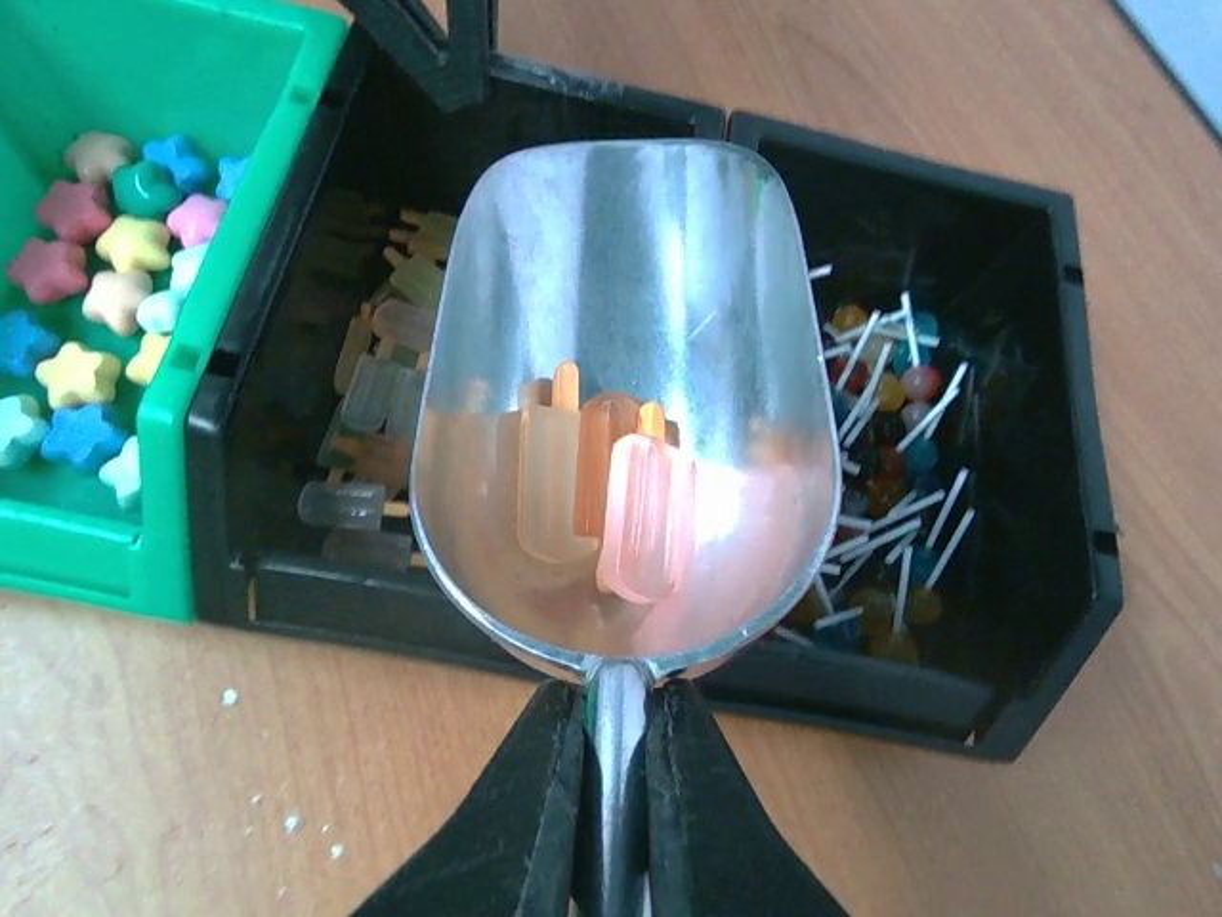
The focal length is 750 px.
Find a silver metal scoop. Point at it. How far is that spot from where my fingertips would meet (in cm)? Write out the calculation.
Where the fingertips would meet: at (620, 722), depth: about 9.5 cm
Silver metal scoop: at (642, 262), depth: about 12.9 cm
Forward = object depth - fingertip depth = 12.9 - 9.5 = 3.4 cm
Right of the fingertips: about 0.4 cm
Down from the fingertips: about -6.7 cm
Distance = sqrt(forward^2 + right^2 + down^2) = sqrt(3.4^2 + 0.4^2 + (-6.7)^2) = 7.5 cm
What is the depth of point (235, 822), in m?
0.212
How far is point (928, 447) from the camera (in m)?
0.278
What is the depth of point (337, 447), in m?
0.244
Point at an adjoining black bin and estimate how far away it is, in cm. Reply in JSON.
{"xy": [982, 247], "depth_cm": 26.9}
